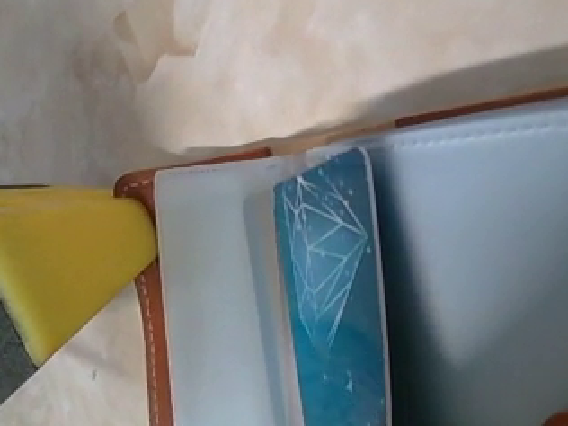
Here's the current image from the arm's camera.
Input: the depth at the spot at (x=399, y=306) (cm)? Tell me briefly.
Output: 9.9 cm from the camera.
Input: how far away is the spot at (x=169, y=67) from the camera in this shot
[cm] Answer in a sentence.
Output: It's 17.3 cm away.
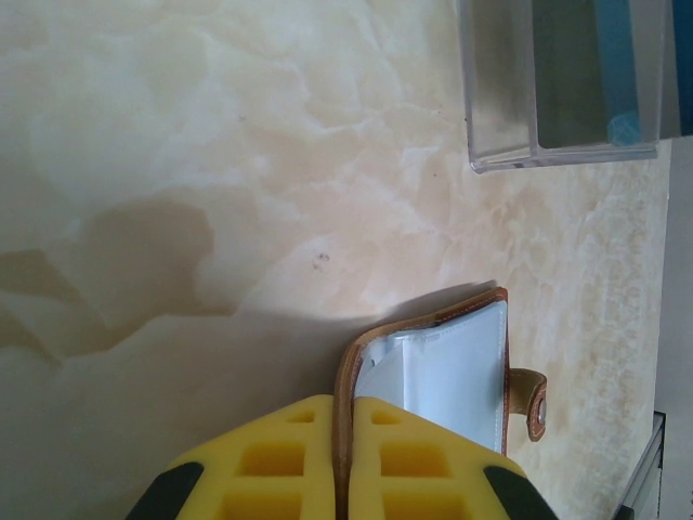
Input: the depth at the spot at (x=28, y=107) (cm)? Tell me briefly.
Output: 6.9 cm from the camera.
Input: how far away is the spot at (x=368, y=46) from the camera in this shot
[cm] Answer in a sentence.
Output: It's 12.3 cm away.
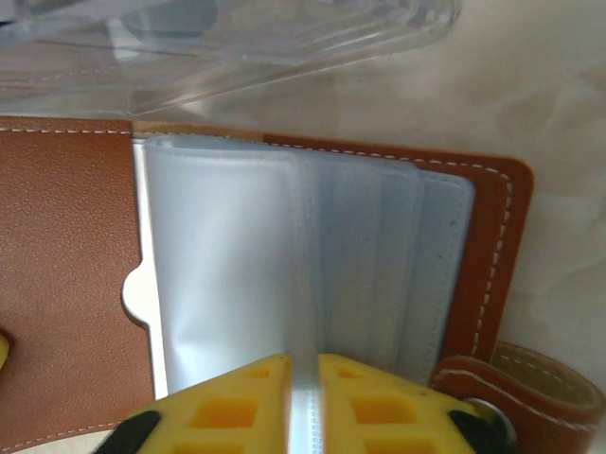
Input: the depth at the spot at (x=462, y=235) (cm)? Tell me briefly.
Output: 7.7 cm from the camera.
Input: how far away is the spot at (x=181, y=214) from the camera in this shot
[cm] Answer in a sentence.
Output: It's 10.2 cm away.
